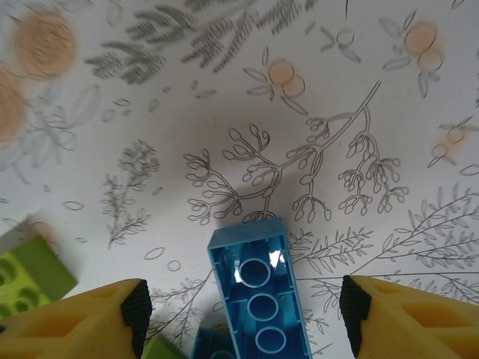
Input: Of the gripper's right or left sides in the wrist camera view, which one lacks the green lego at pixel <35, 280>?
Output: right
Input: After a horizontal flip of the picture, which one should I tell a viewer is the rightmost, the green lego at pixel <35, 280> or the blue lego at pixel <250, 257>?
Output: the green lego
